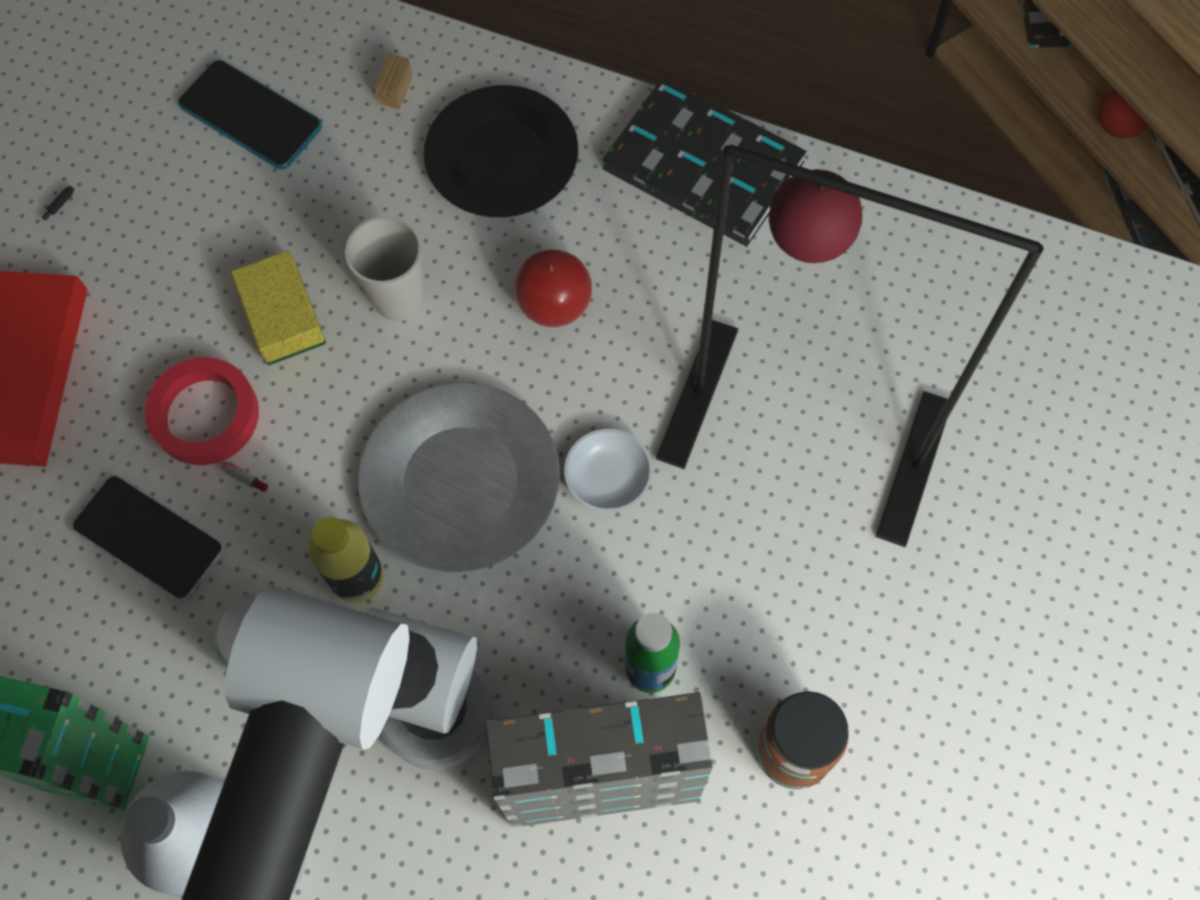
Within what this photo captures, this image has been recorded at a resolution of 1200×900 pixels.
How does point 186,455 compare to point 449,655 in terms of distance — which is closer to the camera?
point 449,655

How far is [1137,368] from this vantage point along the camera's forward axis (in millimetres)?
1407

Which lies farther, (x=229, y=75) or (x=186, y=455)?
(x=229, y=75)

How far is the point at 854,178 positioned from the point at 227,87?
687 mm

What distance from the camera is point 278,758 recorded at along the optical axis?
0.818m

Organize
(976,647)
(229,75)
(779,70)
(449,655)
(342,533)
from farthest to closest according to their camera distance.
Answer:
1. (779,70)
2. (229,75)
3. (976,647)
4. (342,533)
5. (449,655)

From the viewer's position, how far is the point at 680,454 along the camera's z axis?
1.368m

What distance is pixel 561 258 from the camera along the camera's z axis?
1383 millimetres

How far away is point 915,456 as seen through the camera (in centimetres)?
136.3

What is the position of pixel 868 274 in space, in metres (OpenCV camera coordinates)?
(0.277, -0.181, 1.449)

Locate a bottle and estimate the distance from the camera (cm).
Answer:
[651, 653], 118.3 cm

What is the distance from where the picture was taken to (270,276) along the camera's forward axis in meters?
1.417

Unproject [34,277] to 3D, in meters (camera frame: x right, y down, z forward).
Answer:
(-0.575, -0.175, 1.426)

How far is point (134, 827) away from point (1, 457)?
55.1 cm

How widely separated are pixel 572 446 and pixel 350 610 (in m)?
0.535

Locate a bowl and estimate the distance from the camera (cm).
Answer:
[608,470], 137.1 cm

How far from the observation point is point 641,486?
1356 mm

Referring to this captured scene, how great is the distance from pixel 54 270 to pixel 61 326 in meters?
0.092

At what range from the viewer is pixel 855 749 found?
1.275 metres
